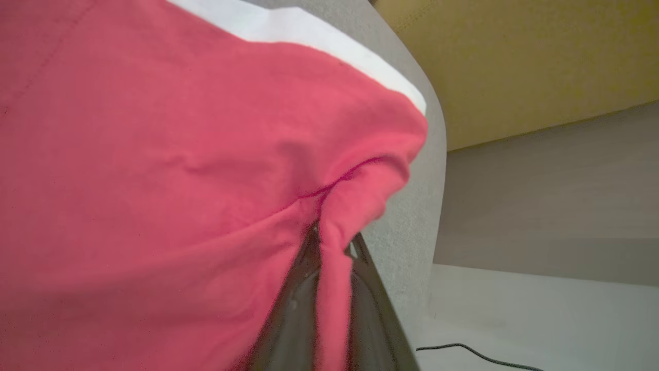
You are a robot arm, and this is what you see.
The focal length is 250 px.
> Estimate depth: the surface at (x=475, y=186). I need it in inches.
19.0 inches
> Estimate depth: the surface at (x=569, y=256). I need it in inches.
15.9 inches
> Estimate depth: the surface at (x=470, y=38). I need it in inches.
12.2 inches
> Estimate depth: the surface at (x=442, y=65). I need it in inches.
13.9 inches
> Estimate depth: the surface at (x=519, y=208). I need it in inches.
16.2 inches
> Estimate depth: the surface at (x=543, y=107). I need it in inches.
14.5 inches
